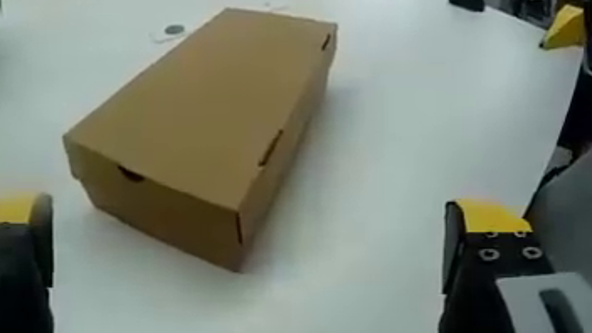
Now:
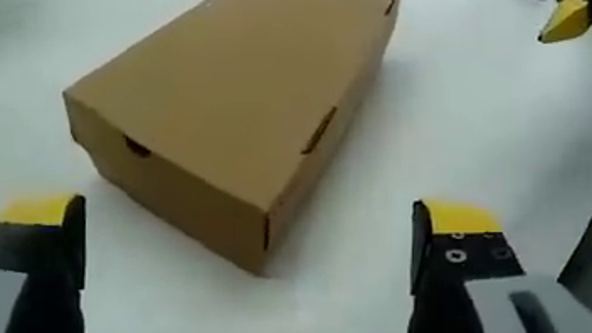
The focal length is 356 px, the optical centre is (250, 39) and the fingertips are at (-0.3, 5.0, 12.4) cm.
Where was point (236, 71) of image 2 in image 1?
[202, 109]
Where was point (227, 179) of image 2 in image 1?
[204, 189]
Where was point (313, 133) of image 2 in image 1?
[266, 150]
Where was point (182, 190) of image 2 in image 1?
[168, 205]
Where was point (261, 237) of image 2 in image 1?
[235, 233]
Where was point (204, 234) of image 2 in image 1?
[185, 242]
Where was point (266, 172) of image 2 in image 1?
[233, 181]
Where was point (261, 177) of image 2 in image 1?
[230, 185]
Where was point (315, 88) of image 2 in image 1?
[266, 116]
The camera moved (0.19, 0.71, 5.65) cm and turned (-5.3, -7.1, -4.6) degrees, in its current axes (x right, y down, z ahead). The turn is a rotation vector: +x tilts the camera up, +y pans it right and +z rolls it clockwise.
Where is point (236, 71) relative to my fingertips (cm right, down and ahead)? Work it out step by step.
Match in image 1: (202, 109)
Lens distortion: small
Without the rotation = (202, 109) rotated by (5.3, 7.1, 4.6) degrees = (243, 73)
Disparity in x = 243 − 236 = 7 px, too small to triangulate
Depth by eye ≈ 22.9 cm
Right of the camera = (x − centre x) × depth / focal length = (236 − 250) × 22.9 / 356 = -0.9 cm
Down from the camera = (y − centre y) × depth / focal length = (71 − 39) × 22.9 / 356 = 2.1 cm
From the fingertips = (right, down, depth) − fingertips = (-0.9, 2.1, 22.9) − (-0.3, 5.0, 12.4) = (-0.6, -2.9, 10.5) cm
Is that point where the fingertips would close? no
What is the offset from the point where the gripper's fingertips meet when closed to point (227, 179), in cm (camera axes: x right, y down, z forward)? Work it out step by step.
Match in image 1: (204, 189)
Lens distortion: too large to triangulate
Depth by eye ≈ 15.6 cm
Right of the camera ≈ -1.1 cm
Down from the camera ≈ 6.5 cm
From the fingertips = (right, down, depth) − fingertips = (-1.1, 6.5, 15.6) − (-0.3, 5.0, 12.4) = (-0.8, 1.5, 3.2) cm
Is that point where the fingertips would close? no
